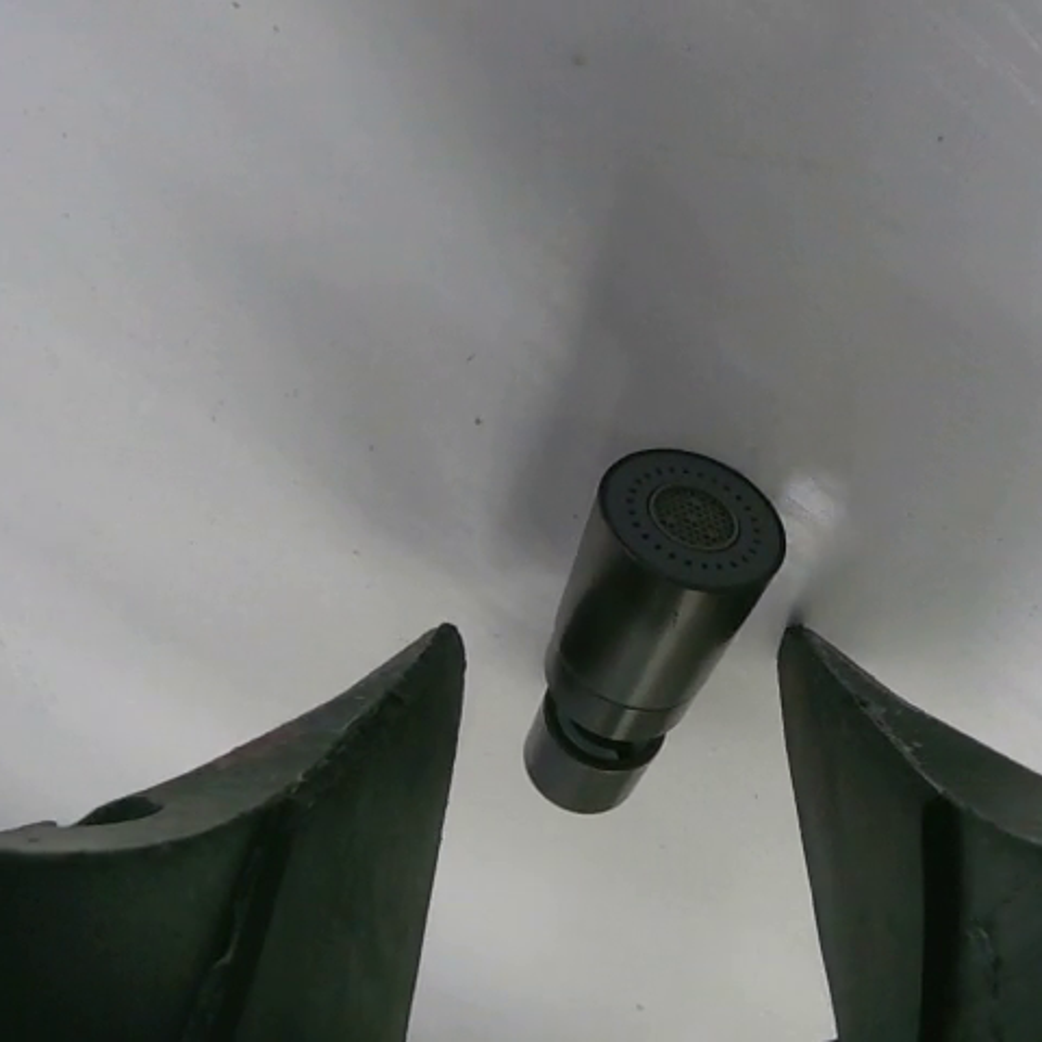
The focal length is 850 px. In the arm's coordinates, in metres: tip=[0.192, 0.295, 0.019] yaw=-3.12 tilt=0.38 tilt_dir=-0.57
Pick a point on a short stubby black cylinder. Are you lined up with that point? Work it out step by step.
Short stubby black cylinder: at (682, 543)
Spot straight below the gripper: (625, 643)
Gap right in the picture ≈ 0.012 m
Gap up in the picture ≈ 0.035 m
Picture right, in the arm's axes = (cos(yaw), sin(yaw)) = (cos(-3.12), sin(-3.12)) = (-1.000, -0.022)
Picture up, in the arm's axes = (-sin(yaw), cos(yaw)) = (0.022, -1.000)
Move = gap right · picture right + gap up · picture up = 0.012 · (-1.000, -0.022) + 0.035 · (0.022, -1.000) = (-0.011, -0.035) m
New position = tip + move = (0.192, 0.295) + (-0.011, -0.035) = (0.181, 0.260) m
Length of the move = √((-0.011)² + (-0.035)²) = 0.037 m
Lined up (within 0.02 m)? 0.037 ≥ 0.02, so no
